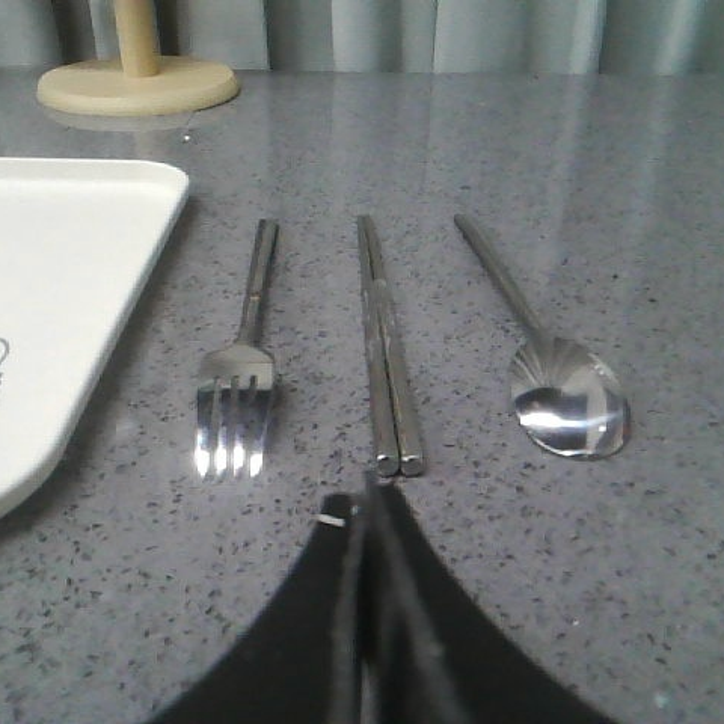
Prompt: Seen from the camera, does reaching the spoon at (x=545, y=371) from its left put the hand between the four-tined fork at (x=242, y=371) and the spoon at (x=545, y=371)?
Response: yes

Prompt: Which side edge of the image is the four-tined fork at (x=242, y=371) not close to, right or left?
Response: right

